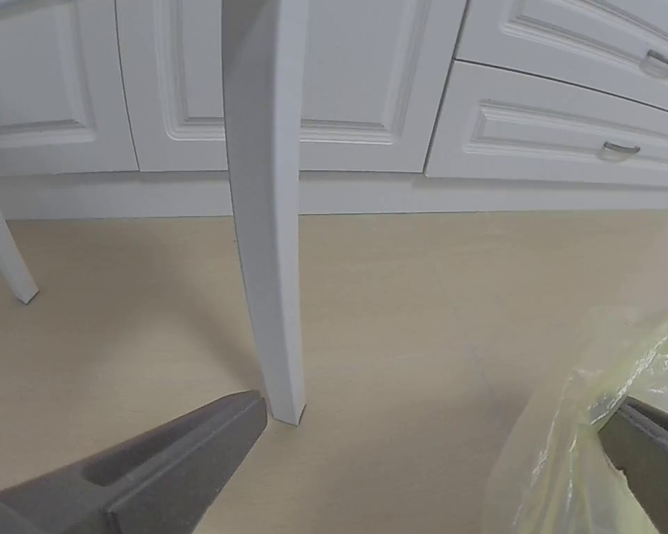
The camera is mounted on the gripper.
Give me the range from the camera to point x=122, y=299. 43.2 centimeters
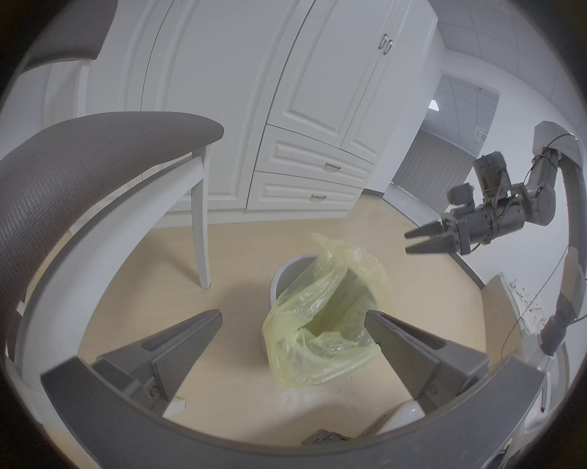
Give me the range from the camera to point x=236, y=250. 59.8 centimeters
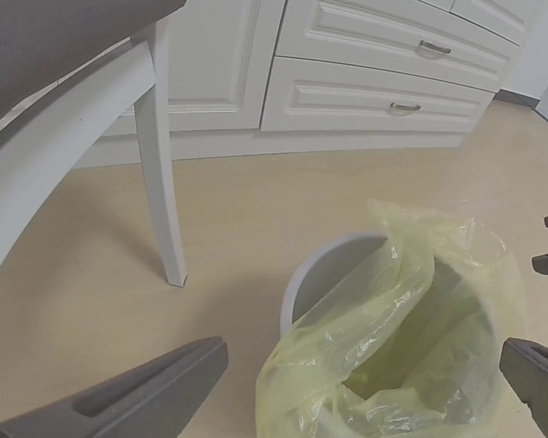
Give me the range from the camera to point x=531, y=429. 36.5 centimeters
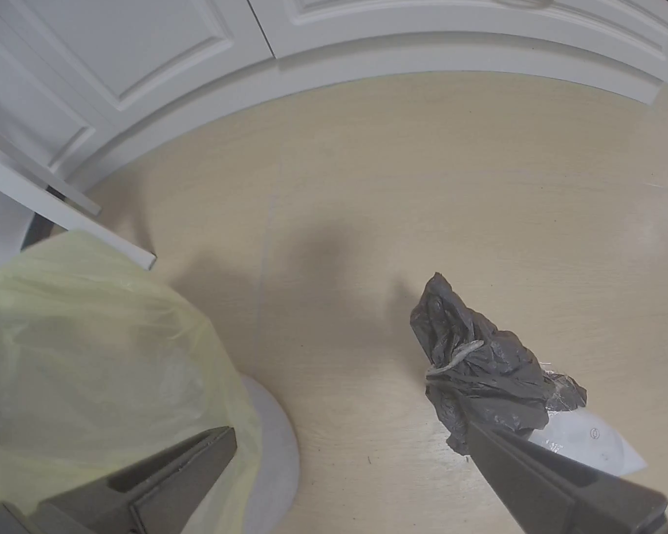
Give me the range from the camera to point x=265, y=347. 26.1 centimeters
